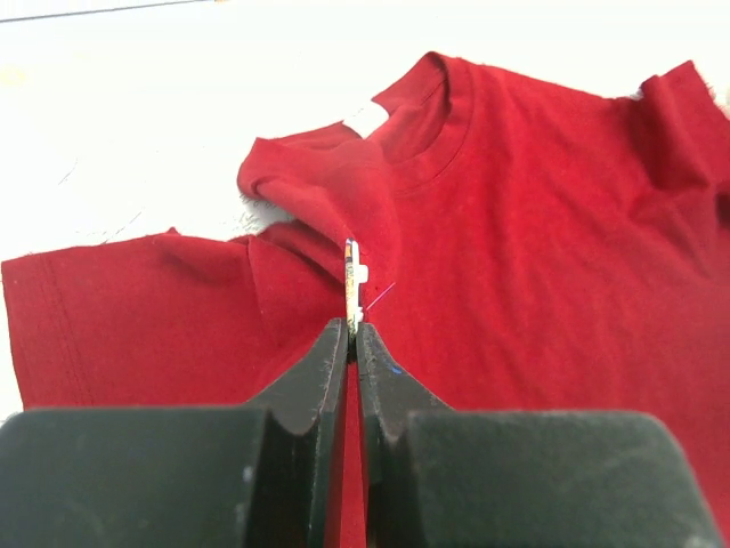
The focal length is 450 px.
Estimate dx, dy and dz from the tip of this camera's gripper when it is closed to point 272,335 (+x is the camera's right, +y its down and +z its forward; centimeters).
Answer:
(-4.7, 1.4, 10.6)

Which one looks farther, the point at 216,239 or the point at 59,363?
the point at 216,239

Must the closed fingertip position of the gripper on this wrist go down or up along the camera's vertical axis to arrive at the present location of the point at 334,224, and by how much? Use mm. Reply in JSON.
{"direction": "up", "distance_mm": 46}

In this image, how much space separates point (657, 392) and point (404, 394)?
0.29 metres

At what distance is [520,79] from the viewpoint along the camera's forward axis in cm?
35.0

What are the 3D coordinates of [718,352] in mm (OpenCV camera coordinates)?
(253, 52, 309)

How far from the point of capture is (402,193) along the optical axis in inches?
12.09

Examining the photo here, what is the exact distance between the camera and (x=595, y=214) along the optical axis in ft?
1.07

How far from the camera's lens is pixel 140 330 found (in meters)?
0.25

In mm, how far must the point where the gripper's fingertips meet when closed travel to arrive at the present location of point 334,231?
93

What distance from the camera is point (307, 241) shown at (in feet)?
0.83

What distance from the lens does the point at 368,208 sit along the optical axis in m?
0.24

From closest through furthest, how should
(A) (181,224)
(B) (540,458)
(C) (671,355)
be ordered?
(B) (540,458) < (A) (181,224) < (C) (671,355)

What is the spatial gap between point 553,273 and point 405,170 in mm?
124

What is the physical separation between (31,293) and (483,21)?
385 mm

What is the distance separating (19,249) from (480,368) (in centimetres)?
28.6

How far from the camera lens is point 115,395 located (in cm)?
24.1

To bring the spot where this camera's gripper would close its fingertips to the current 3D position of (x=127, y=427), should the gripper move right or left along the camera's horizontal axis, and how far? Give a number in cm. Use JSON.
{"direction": "left", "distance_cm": 1.6}

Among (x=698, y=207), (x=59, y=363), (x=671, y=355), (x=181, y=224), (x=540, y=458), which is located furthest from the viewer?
(x=698, y=207)

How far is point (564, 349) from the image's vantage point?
0.29 metres

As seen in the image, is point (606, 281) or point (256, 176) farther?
point (606, 281)

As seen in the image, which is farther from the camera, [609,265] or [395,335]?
[609,265]

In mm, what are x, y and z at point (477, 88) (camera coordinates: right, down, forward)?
(91, -142, 334)

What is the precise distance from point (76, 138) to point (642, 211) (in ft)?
1.31

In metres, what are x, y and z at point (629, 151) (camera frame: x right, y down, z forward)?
(0.212, -0.099, 0.344)

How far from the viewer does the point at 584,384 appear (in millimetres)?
288

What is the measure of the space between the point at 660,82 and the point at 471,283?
21.2cm
